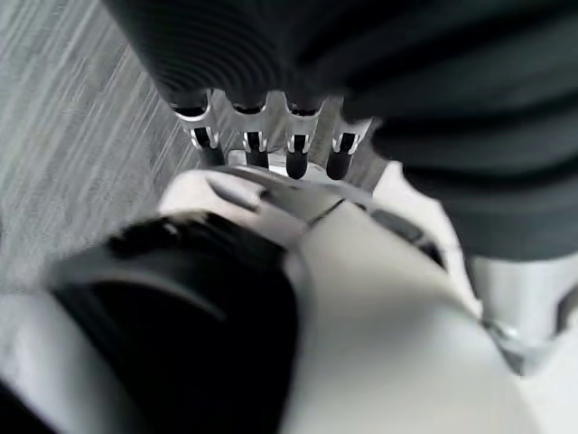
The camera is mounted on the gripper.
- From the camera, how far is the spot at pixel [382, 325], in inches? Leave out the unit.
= 3.2
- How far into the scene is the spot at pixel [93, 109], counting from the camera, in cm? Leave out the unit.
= 61.3
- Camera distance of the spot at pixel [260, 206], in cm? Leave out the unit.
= 12.6
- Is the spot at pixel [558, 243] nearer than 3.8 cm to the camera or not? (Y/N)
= N
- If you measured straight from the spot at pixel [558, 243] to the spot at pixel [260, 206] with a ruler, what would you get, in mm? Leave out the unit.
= 104
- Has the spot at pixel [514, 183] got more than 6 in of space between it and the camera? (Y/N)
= N
